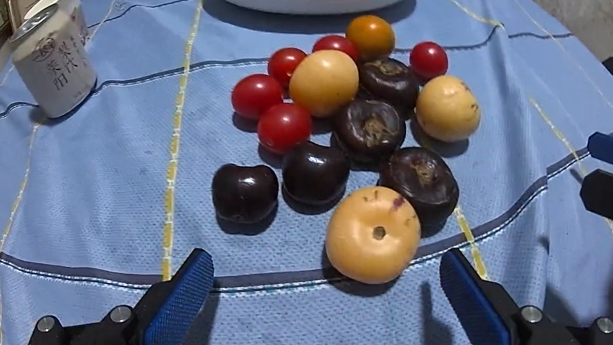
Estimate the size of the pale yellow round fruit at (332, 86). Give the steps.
Physical size ≈ 3.6 cm
Opposite edges: (299, 63), (351, 100)
Size in pixels = √((351 − 299)² + (100 − 63)²) = 64 px
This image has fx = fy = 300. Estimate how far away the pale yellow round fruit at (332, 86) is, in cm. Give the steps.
Distance = focal length × physical size ÷ size in pixels = 300 × 3.6 ÷ 64 = 16.9 cm
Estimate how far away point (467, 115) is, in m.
0.157
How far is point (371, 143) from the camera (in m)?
0.157
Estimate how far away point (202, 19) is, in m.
0.261
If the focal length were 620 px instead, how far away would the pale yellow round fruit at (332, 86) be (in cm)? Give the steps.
Distance = focal length × physical size ÷ size in pixels = 620 × 3.6 ÷ 64 = 34.9 cm
